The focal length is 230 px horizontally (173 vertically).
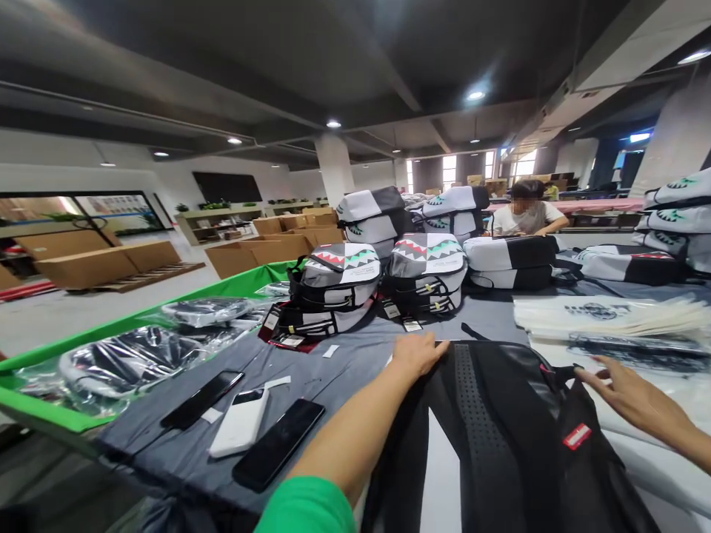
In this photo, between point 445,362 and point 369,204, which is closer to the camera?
point 445,362

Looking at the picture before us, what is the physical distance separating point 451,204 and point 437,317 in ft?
2.42

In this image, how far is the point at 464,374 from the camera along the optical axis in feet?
1.36

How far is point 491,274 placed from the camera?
3.014 feet

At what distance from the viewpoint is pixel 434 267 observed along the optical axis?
0.90 m

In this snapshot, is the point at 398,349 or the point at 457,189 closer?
the point at 398,349

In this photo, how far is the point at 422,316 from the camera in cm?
82.7

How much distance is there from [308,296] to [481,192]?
1.22 m

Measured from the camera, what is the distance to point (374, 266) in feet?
3.10

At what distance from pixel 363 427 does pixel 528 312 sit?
30.76 inches

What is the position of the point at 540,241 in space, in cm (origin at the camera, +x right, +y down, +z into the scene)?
(69.5, -12.8, 77.2)

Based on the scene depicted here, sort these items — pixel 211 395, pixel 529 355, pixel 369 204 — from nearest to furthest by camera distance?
pixel 529 355 < pixel 211 395 < pixel 369 204

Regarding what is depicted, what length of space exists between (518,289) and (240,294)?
86.94 inches

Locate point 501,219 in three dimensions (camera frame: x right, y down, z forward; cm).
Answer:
(118.5, -50.4, 172.0)

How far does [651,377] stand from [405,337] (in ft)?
1.88

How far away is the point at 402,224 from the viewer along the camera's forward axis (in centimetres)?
123.0

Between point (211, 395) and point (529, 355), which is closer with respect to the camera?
point (529, 355)

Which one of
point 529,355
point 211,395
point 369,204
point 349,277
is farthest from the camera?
point 369,204

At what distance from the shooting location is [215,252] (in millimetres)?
2835

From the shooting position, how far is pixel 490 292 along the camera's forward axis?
952 mm

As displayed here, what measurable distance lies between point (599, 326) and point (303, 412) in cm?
88.4

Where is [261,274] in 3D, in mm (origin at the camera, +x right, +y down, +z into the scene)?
(-1007, 123, 2800)

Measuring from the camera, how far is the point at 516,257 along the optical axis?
31.94 inches
